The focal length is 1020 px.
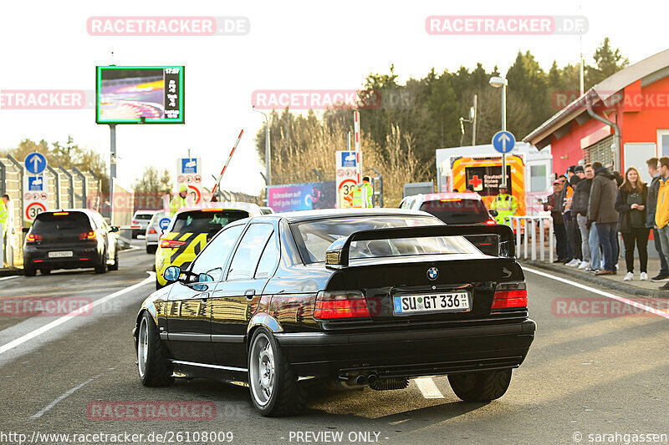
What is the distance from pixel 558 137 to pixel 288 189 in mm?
14636

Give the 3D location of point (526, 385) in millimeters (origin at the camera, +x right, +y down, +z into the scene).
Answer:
(1488, 1264, 7871)

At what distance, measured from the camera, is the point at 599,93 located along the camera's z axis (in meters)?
26.3

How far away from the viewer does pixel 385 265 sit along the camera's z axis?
20.8 ft

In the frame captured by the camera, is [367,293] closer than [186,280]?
Yes

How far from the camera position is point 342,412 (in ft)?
22.6

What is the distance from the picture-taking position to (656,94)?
2562 cm

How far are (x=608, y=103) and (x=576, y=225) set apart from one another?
630 centimetres

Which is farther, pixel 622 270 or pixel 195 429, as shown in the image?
pixel 622 270

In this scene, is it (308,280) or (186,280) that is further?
(186,280)

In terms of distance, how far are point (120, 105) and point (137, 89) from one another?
1.10 meters

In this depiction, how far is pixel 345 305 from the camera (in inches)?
246

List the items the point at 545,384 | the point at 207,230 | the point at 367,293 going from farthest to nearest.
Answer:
the point at 207,230, the point at 545,384, the point at 367,293

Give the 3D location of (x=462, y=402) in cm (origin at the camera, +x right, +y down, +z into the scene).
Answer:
(91, 128, 717)

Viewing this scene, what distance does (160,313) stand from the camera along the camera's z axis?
839 cm

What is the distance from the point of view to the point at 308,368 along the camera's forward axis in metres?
6.31

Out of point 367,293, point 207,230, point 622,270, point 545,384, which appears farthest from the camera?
point 622,270

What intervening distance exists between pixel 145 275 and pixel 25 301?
6.90 meters

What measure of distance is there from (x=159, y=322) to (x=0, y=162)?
67.5ft

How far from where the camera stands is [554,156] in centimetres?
3866

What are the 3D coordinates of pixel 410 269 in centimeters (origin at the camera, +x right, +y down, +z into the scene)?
(47, 29, 637)

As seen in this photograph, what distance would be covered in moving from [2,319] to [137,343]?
5841 millimetres

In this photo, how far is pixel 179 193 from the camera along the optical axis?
887 inches
